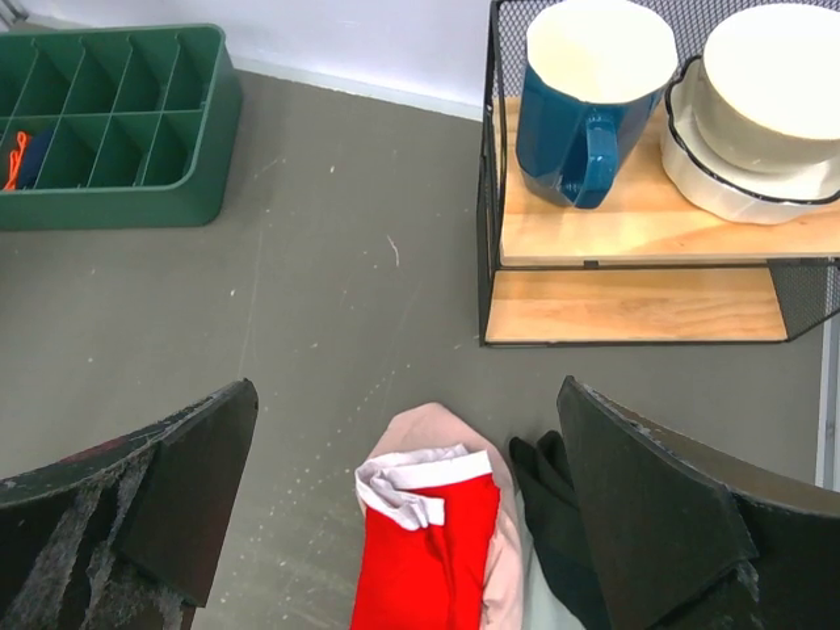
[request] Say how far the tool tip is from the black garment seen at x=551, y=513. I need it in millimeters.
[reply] 314mm
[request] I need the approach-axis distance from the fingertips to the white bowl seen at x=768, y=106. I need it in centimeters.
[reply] 21.4cm
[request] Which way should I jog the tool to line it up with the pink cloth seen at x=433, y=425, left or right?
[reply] right
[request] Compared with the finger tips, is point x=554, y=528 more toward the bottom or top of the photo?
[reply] bottom
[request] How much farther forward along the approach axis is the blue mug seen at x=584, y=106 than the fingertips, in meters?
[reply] 0.182m
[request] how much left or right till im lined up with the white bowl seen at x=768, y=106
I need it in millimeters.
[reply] right by 214mm
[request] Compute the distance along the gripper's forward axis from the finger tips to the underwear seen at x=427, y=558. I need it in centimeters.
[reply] 3.5cm
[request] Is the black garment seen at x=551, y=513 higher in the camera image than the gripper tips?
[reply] no
